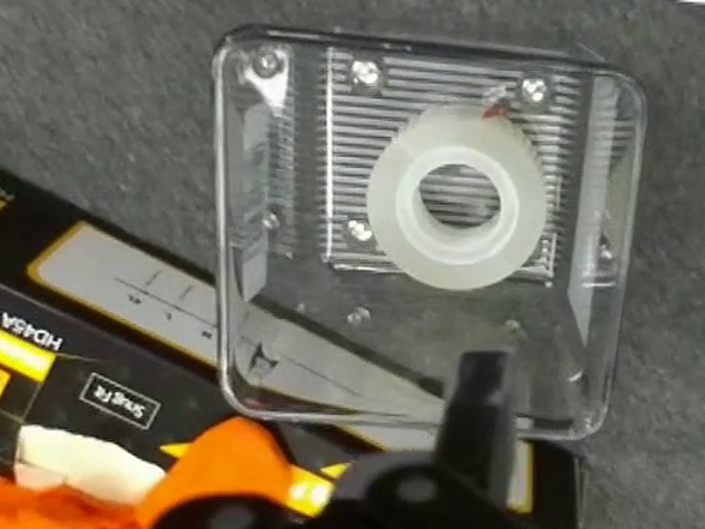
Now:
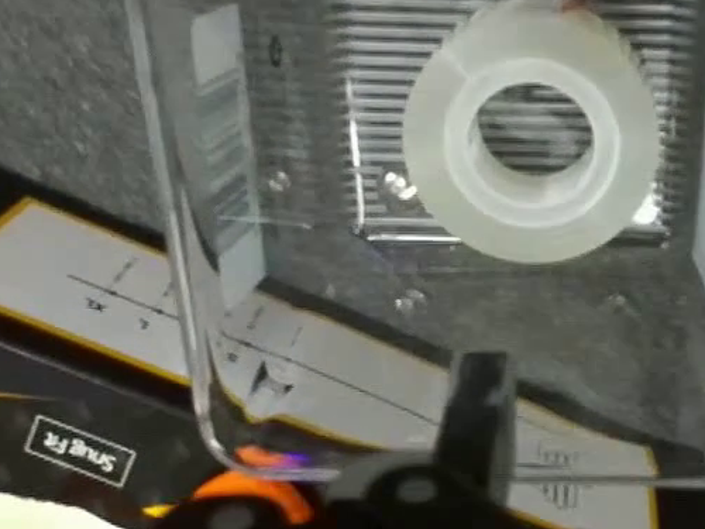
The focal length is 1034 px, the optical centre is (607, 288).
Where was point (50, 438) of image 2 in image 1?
[99, 390]
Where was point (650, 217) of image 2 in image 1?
[538, 264]
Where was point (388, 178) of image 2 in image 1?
[350, 224]
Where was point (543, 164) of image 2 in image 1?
[464, 221]
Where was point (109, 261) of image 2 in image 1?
[142, 271]
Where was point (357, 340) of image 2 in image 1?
[317, 343]
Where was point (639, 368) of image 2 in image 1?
[527, 377]
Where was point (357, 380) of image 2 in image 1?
[316, 370]
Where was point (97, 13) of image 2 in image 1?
[151, 93]
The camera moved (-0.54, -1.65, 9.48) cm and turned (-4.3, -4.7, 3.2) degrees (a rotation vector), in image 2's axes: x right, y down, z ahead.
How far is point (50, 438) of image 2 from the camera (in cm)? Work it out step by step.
In image 1: (99, 390)
Lens distortion: small
Without the rotation = (99, 390) rotated by (4.3, 4.7, -3.2) degrees = (207, 335)
Disparity in x = 207 - 50 = 157 px
Pixels from centre = 207 - 607 = -400 px
Depth = (focal length * move right - pixels from centre * move ahead) / disparity = (1034 * (-0.54) - (-400) * 9.48) / 157 = (-558.36 - (-3792)) / 157 = 3233.64 / 157 = 20.6 cm
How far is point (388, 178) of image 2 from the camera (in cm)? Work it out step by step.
In image 1: (350, 224)
Lens distortion: small
Without the rotation = (350, 224) rotated by (4.3, 4.7, -3.2) degrees = (432, 159)
Disparity in x = 432 - 388 = 44 px
Pixels from centre = 432 - 607 = -175 px
Depth = (focal length * move right - pixels from centre * move ahead) / disparity = (1034 * (-0.54) - (-175) * 9.48) / 44 = (-558.36 - (-1659)) / 44 = 1100.64 / 44 = 25.0 cm
